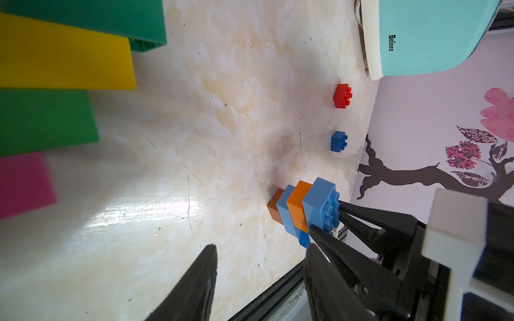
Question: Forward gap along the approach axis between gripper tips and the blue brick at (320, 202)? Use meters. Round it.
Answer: 0.06 m

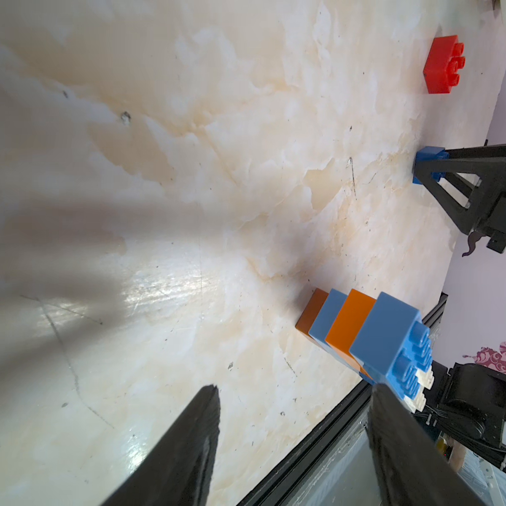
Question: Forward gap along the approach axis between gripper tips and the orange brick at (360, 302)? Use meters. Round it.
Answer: 0.07 m

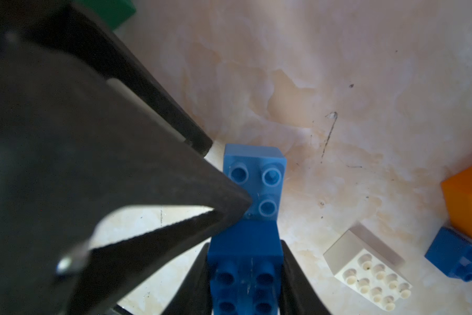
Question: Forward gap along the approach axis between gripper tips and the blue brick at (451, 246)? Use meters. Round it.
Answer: 0.04 m

